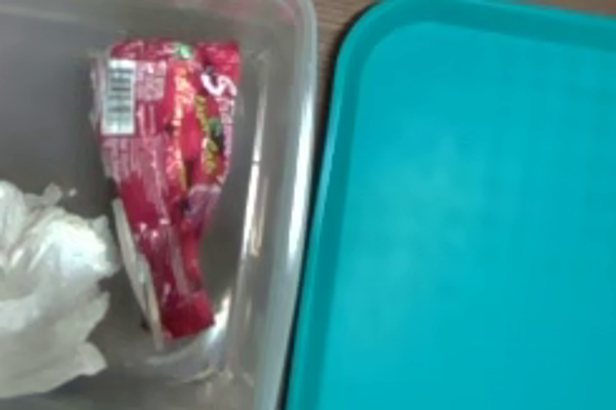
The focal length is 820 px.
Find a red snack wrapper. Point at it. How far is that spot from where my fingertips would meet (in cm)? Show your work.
Where the fingertips would meet: pixel (309, 386), depth ~ 9.5 cm
Red snack wrapper: pixel (167, 81), depth ~ 37.2 cm
Forward = object depth - fingertip depth = 37.2 - 9.5 = 27.7 cm
Right of the fingertips ~ -6.7 cm
Down from the fingertips ~ -4.1 cm
Distance = sqrt(forward**2 + right**2 + down**2) = sqrt(27.7**2 + (-6.7)**2 + (-4.1)**2) = 28.8 cm
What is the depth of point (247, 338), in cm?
38.2
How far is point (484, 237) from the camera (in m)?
0.412
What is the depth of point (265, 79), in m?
0.401
